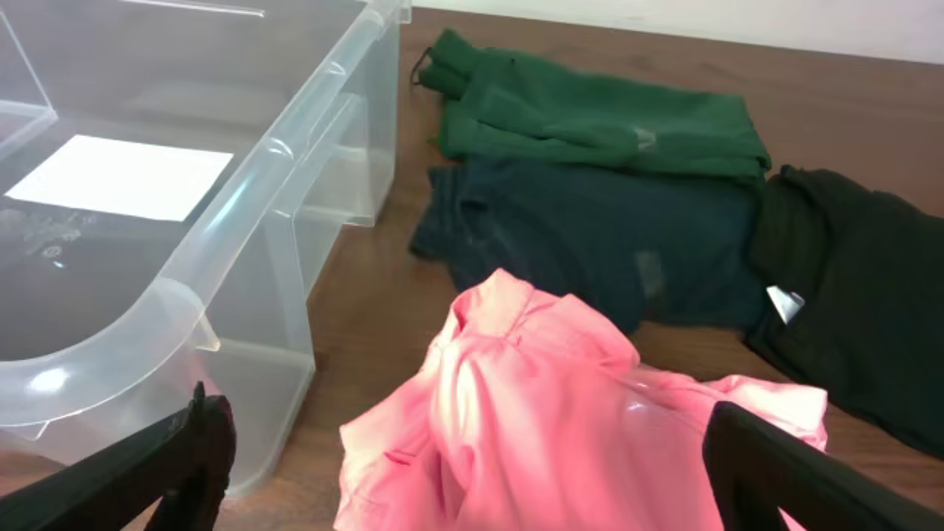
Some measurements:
Measuring x from the photo's centre, increasing to the right, is the black garment at pixel <847, 245>'s horizontal error positive or negative?
Answer: positive
Would tapping the black garment at pixel <847, 245> from the right move it closer to the middle of the image?
Answer: yes
